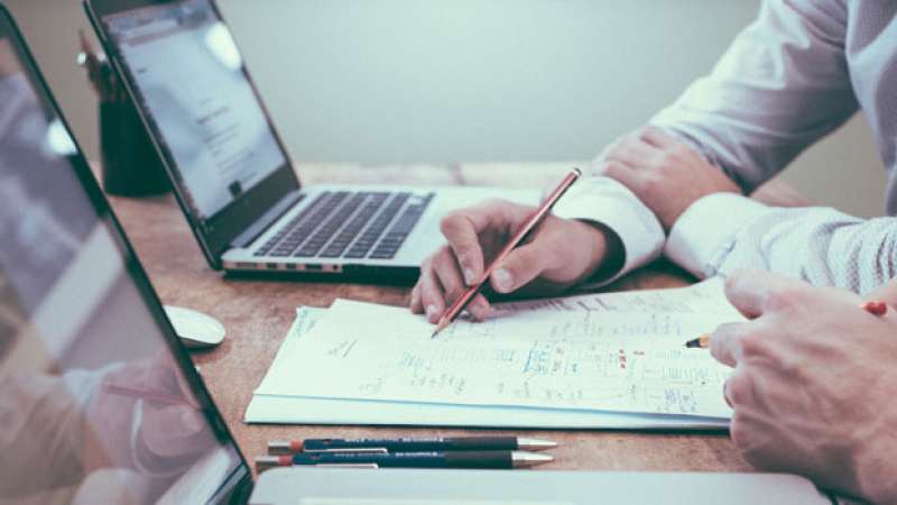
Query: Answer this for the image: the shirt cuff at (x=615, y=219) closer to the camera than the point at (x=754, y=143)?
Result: yes
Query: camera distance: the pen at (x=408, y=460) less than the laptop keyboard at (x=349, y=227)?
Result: yes
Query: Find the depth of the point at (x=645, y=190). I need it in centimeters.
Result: 98.3
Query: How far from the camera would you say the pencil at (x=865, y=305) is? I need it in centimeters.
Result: 67.7
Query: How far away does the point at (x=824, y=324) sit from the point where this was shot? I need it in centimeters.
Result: 67.7
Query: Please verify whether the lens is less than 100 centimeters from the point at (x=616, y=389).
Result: yes
